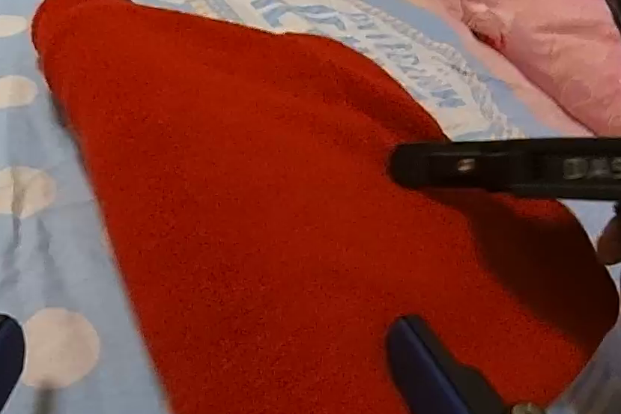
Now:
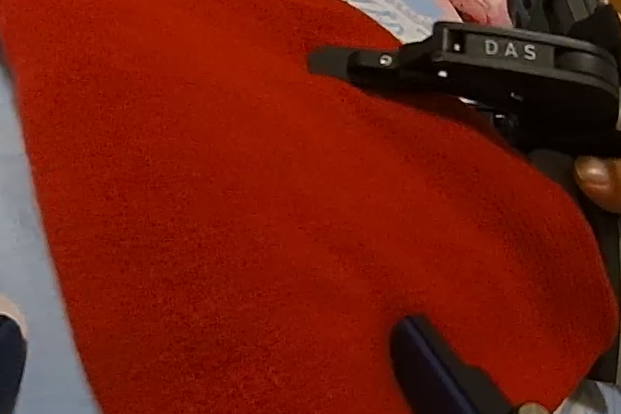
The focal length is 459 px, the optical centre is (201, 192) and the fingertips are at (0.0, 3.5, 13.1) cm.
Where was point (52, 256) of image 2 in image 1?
[120, 281]
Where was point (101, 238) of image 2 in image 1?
[161, 263]
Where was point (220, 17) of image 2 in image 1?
[250, 72]
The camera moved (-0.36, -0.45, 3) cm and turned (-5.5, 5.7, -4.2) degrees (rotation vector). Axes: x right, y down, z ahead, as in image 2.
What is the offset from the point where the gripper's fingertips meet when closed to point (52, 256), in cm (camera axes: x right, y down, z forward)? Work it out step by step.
In image 1: (120, 281)
Lens distortion: small
Without the rotation = (120, 281) rotated by (5.5, -5.7, 4.2) degrees = (69, 230)
Shift in y = 230 − 256 = -26 px
Pixels from centre = 230 − 192 = 38 px
Depth = (focal length × move down − pixels from centre × move ahead) ÷ shift = (459 × (-0.45) − 38 × 3) ÷ (-26) = (-206.55 − 114) ÷ (-26) = -320.55 ÷ (-26) = 12.3 cm
Right of the camera ≈ -4.2 cm
Down from the camera ≈ 1.8 cm
Offset = (right, down, depth) − fingertips = (-4.2, 1.8, 12.3) − (0.0, 3.5, 13.1) = (-4.2, -1.7, -0.8) cm
Would the fingertips close on that exact spot? maybe
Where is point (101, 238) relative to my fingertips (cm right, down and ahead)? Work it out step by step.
In image 1: (161, 263)
Lens distortion: small
Without the rotation = (161, 263) rotated by (5.5, -5.7, 4.2) degrees = (112, 214)
Shift in y = 214 − 238 = -24 px
Pixels from centre = 214 − 192 = 22 px
Depth = (focal length × move down − pixels from centre × move ahead) ÷ shift = (459 × (-0.45) − 22 × 3) ÷ (-24) = (-206.55 − 66) ÷ (-24) = -272.55 ÷ (-24) = 11.4 cm
Right of the camera = (x − centre x) × depth ÷ focal length = (101 − 201) × 11.4 ÷ 459 = -2.5 cm
Down from the camera = (y − centre y) × depth ÷ focal length = (238 − 192) × 11.4 ÷ 459 = 1.1 cm
Offset = (right, down, depth) − fingertips = (-2.5, 1.1, 11.4) − (0.0, 3.5, 13.1) = (-2.5, -2.4, -1.7) cm
Would the fingertips close on that exact spot? no
